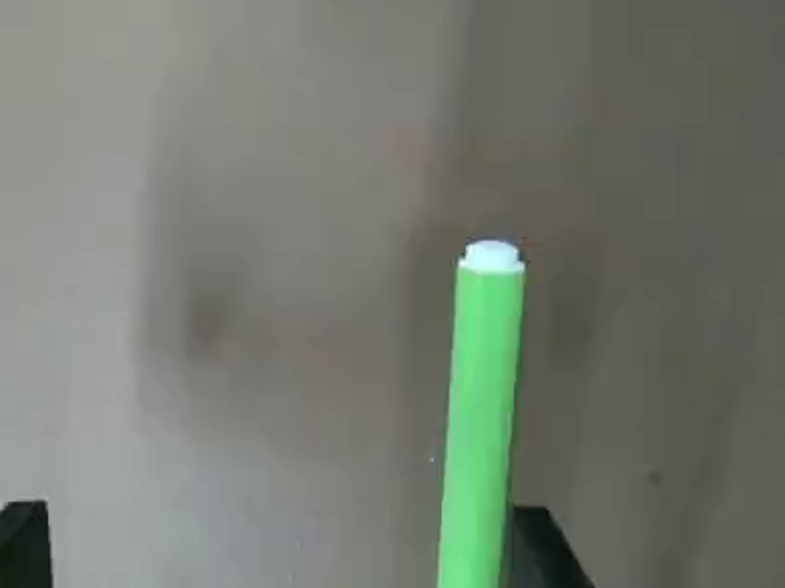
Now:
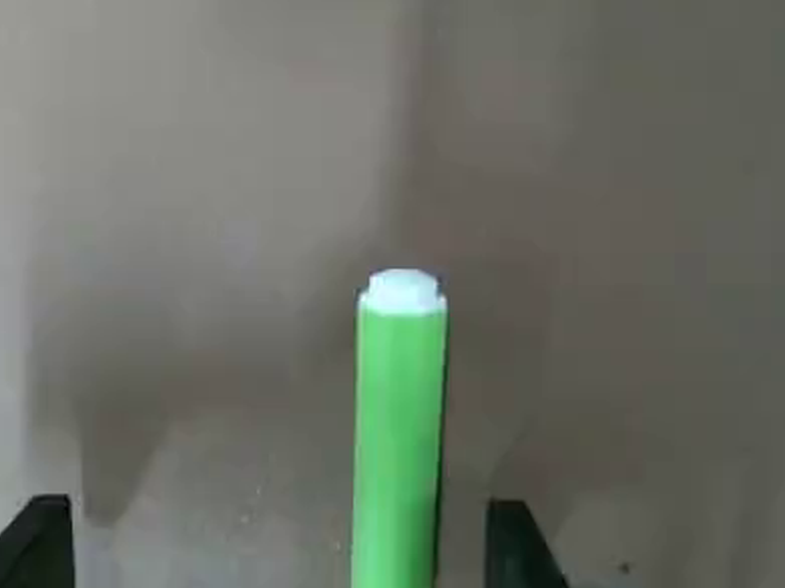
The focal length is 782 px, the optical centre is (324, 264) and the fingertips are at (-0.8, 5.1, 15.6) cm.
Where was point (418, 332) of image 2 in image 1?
[504, 288]
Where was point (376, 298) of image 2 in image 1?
[473, 261]
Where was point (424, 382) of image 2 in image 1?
[506, 333]
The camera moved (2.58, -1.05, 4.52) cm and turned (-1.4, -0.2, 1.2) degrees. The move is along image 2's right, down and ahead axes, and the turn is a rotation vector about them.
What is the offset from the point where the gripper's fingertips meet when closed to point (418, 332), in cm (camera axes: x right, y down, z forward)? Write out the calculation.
In image 1: (504, 288)
Lens distortion: small
Corrected for the turn = (504, 288) rotated by (1.4, 0.2, -1.2) degrees = (507, 265)
Shift in x = 507 - 418 = 89 px
Pixels from centre = 507 - 324 = 183 px
Depth = (focal length * move right - pixels from centre * move ahead) / shift = (782 * 2.58 - 183 * 4.52) / 89 = (2017.56 - 827.16) / 89 = 1190.4 / 89 = 13.4 cm
Right of the camera = (x - centre x) * depth / focal length = (418 - 324) * 13.4 / 782 = 1.6 cm
Down from the camera = (y - centre y) * depth / focal length = (332 - 264) * 13.4 / 782 = 1.2 cm
Offset = (right, down, depth) - fingertips = (1.6, 1.2, 13.4) - (-0.8, 5.1, 15.6) = (2.4, -3.9, -2.2) cm
Between the fingers? no
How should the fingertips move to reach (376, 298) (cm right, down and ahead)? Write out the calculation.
In image 1: (473, 261)
Lens distortion: small
Corrected for the turn = (473, 261) rotated by (1.4, 0.2, -1.2) degrees = (476, 239)
Shift in x = 476 - 376 = 100 px
Pixels from centre = 476 - 324 = 152 px
Depth = (focal length * move right - pixels from centre * move ahead) / shift = (782 * 2.58 - 152 * 4.52) / 100 = (2017.56 - 687.04) / 100 = 1330.52 / 100 = 13.3 cm
Right of the camera = (x - centre x) * depth / focal length = (376 - 324) * 13.3 / 782 = 0.9 cm
Down from the camera = (y - centre y) * depth / focal length = (298 - 264) * 13.3 / 782 = 0.6 cm
Offset = (right, down, depth) - fingertips = (0.9, 0.6, 13.3) - (-0.8, 5.1, 15.6) = (1.7, -4.5, -2.3) cm
Between the fingers? no
